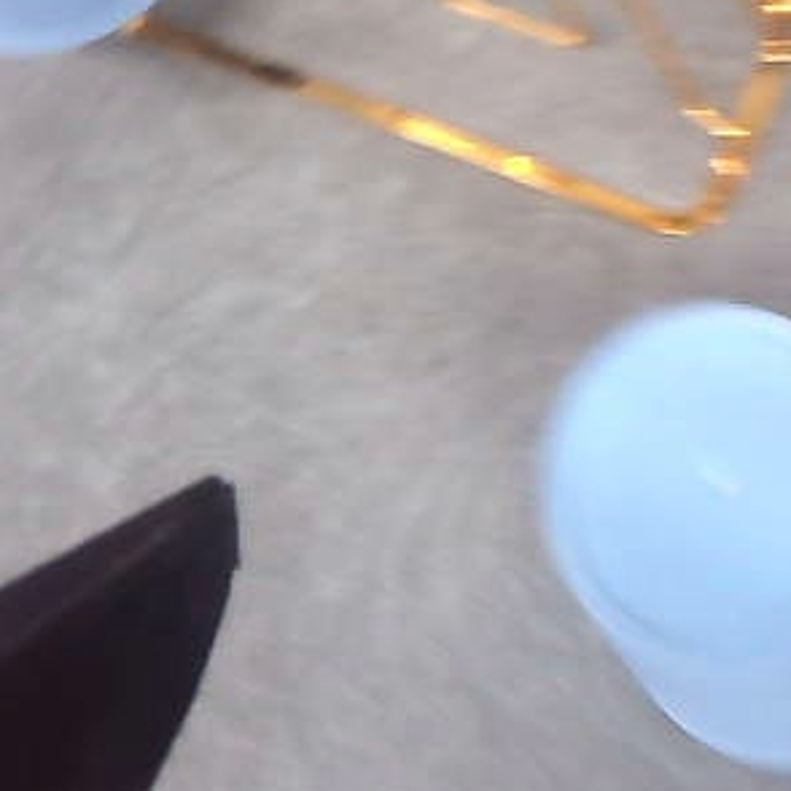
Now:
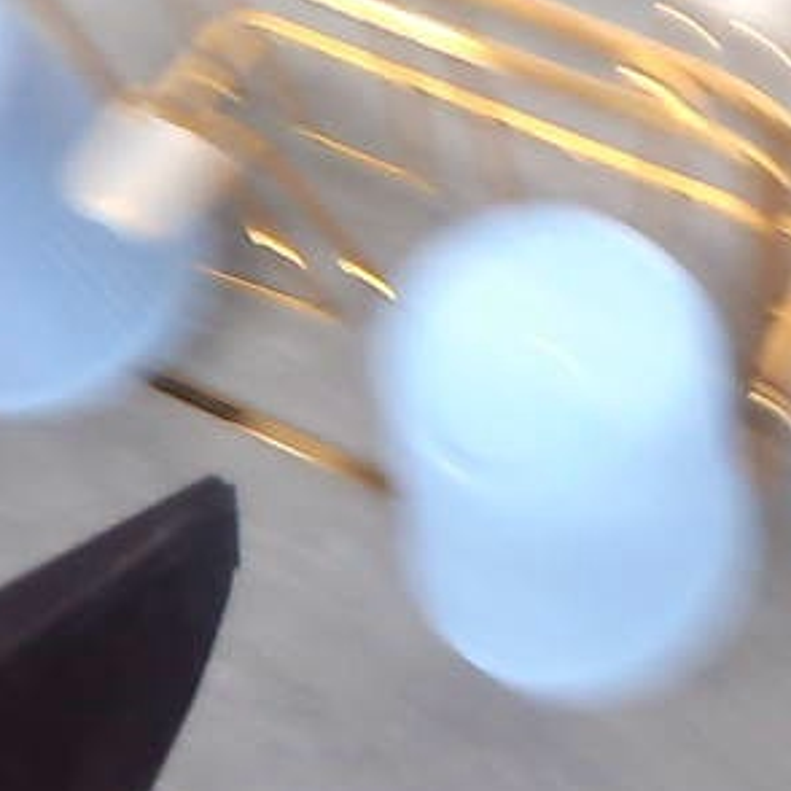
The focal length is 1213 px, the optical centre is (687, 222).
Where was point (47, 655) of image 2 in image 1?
on the gripper
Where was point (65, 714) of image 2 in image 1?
on the gripper
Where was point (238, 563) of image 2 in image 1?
on the gripper
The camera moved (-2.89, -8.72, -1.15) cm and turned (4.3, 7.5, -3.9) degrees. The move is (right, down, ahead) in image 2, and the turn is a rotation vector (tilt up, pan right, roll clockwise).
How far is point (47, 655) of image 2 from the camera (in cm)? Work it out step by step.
In image 1: it moves with the camera, so can't triangulate
Depth ≈ 8.7 cm
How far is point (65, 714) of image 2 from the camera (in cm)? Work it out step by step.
In image 1: it moves with the camera, so can't triangulate
Depth ≈ 8.7 cm
